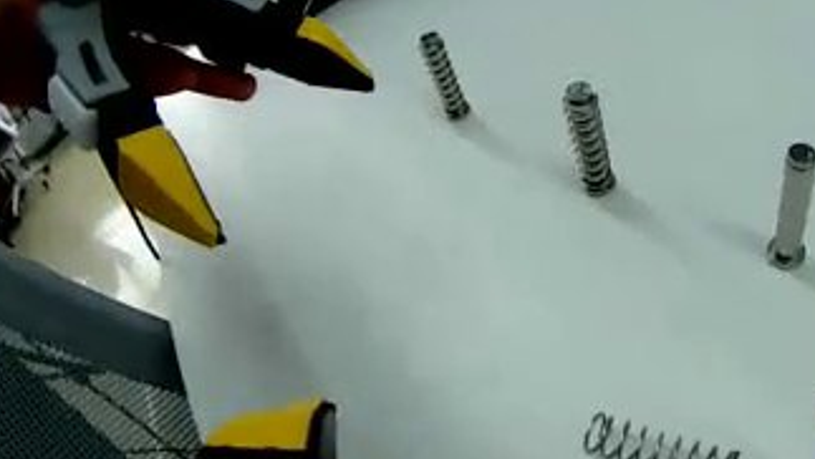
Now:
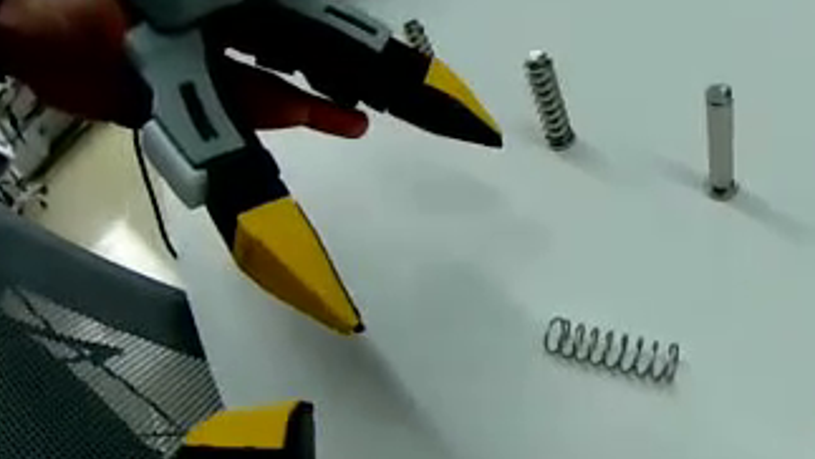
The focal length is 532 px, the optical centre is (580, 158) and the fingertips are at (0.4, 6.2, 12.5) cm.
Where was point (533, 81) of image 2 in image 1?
[574, 118]
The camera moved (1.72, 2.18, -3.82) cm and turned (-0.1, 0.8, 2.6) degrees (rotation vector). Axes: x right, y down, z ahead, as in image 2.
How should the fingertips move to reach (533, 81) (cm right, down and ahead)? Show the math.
Same point in image 1: (574, 118)
Lens distortion: small
With the camera's turn undone = (574, 118) rotated by (0.1, -0.8, -2.6) degrees = (565, 118)
Shift in y = 118 − 81 = 37 px
Pixels from centre = 118 − 158 = -40 px
Depth = (focal length × move down − pixels from centre × move ahead) ÷ shift = (532 × 2.18 − (-40) × (-3.82)) ÷ 37 = (1159.76 − 152.8) ÷ 37 = 1006.96 ÷ 37 = 27.2 cm
Right of the camera = (x − centre x) × depth ÷ focal length = (533 − 580) × 27.2 ÷ 532 = -2.4 cm
Down from the camera = (y − centre y) × depth ÷ focal length = (81 − 158) × 27.2 ÷ 532 = -3.9 cm
Offset = (right, down, depth) − fingertips = (-2.4, -3.9, 27.2) − (0.4, 6.2, 12.5) = (-2.8, -10.1, 14.7) cm
Between the fingers? no
